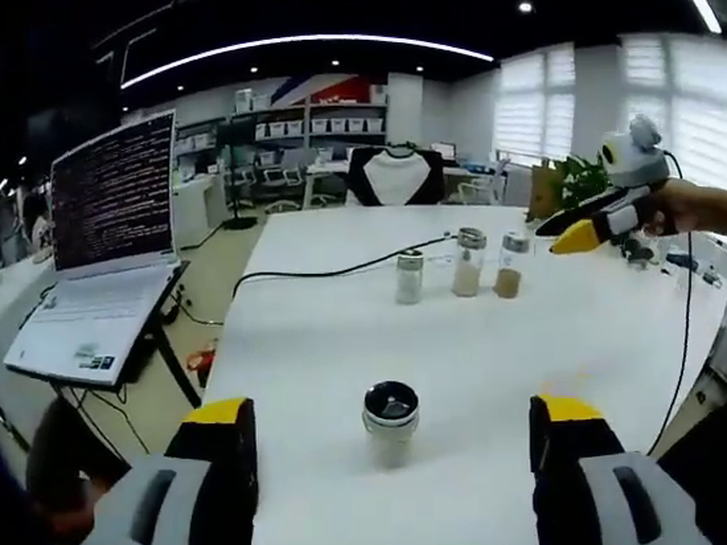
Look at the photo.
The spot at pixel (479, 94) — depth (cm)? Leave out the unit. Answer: 374.3
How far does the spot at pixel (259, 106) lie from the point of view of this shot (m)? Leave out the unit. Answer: 4.081
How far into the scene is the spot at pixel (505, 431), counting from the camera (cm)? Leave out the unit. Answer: 24.6
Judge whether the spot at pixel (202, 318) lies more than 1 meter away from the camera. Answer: yep
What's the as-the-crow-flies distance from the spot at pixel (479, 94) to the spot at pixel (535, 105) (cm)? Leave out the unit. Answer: 144.2
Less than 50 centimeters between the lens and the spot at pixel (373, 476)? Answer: yep
